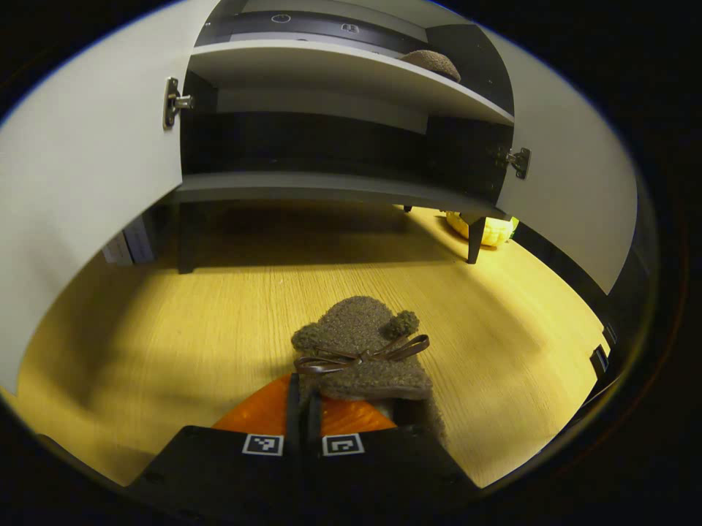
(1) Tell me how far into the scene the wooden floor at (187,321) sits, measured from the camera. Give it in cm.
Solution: Somewhere near 17.1 cm.
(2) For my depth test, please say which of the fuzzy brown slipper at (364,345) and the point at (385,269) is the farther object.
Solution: The point at (385,269) lies farther out.
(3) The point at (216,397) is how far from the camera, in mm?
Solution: 120 mm.
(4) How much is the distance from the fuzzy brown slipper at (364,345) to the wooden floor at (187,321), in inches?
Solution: They're about 6.4 in apart.
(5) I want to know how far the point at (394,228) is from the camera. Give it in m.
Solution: 0.447 m.
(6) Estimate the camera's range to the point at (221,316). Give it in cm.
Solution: Close to 18.8 cm.
